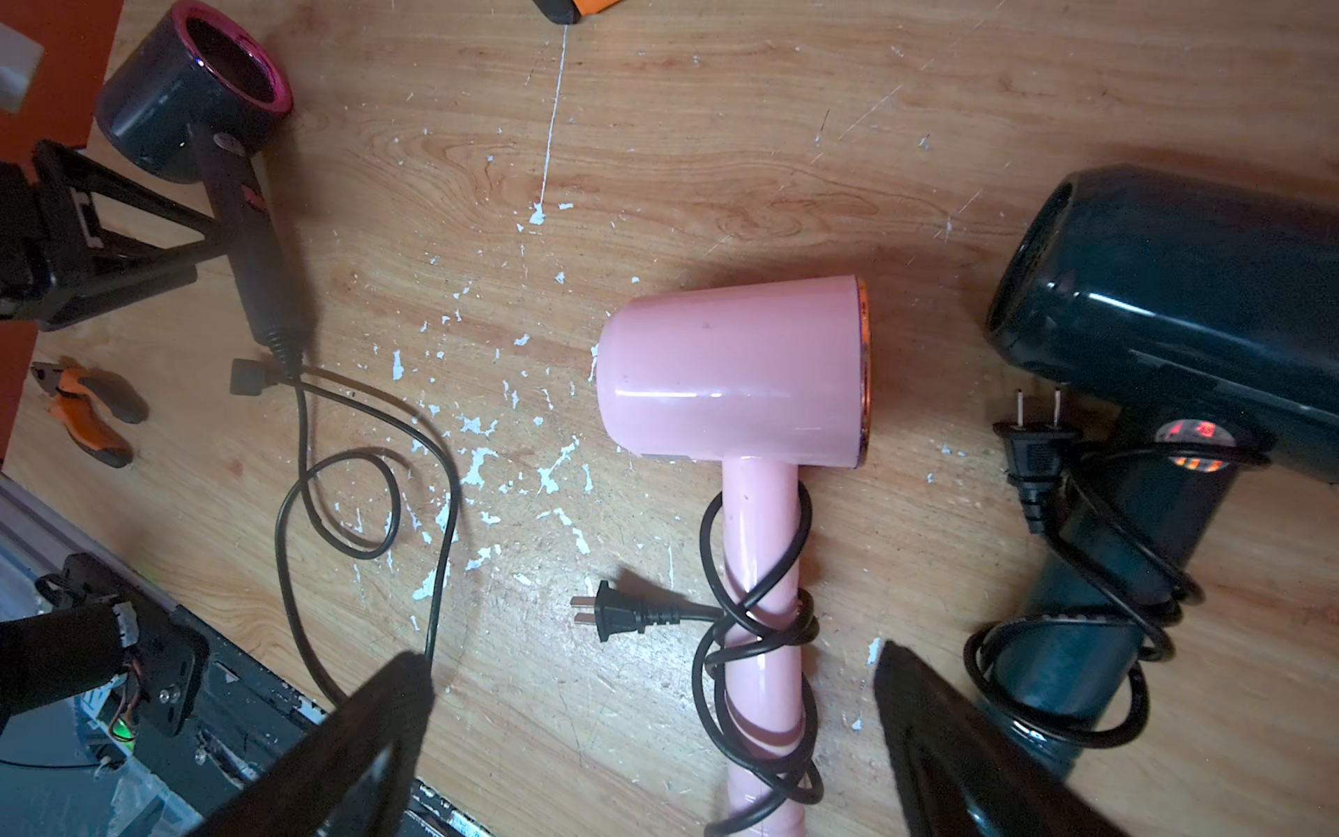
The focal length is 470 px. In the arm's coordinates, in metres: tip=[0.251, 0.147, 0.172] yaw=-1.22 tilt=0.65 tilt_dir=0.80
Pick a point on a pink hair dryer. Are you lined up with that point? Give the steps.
Pink hair dryer: at (738, 378)
Spot straight below the gripper: (740, 567)
Error right in the picture ≈ 0.004 m
Error up in the picture ≈ 0.072 m
Picture right, in the arm's axes = (cos(yaw), sin(yaw)) = (cos(-1.22), sin(-1.22)) = (0.344, -0.939)
Picture up, in the arm's axes = (-sin(yaw), cos(yaw)) = (0.939, 0.344)
Move = error right * picture right + error up * picture up = 0.004 * (0.344, -0.939) + 0.072 * (0.939, 0.344) = (0.069, 0.021) m
Target = tip + move = (0.251, 0.147) + (0.069, 0.021) = (0.320, 0.168) m
Distance to move = sqrt(0.069^2 + 0.021^2) = 0.072 m
Lined up (within 0.02 m)? 0.072 >= 0.02, so no
